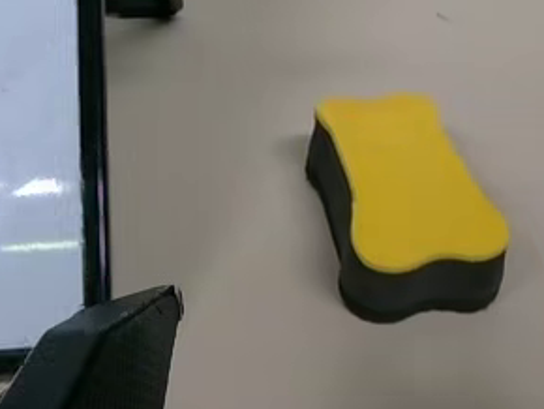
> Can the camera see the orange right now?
No
> Is an eraser in the frame?
Yes
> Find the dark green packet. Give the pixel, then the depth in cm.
Not in frame
